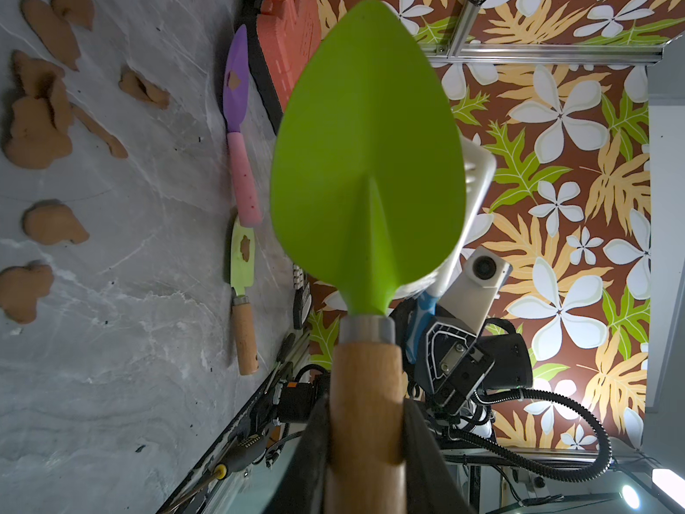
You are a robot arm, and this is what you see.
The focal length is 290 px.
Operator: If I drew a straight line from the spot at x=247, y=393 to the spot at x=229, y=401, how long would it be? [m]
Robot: Approximately 0.059 m.
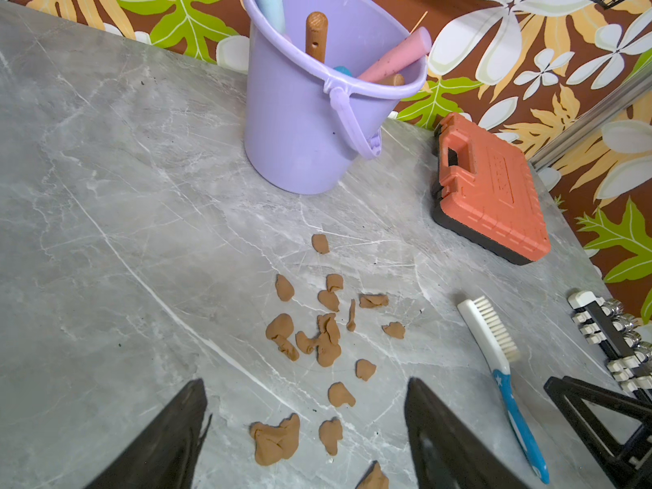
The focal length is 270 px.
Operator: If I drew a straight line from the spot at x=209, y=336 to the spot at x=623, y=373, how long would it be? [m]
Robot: Approximately 0.611 m.
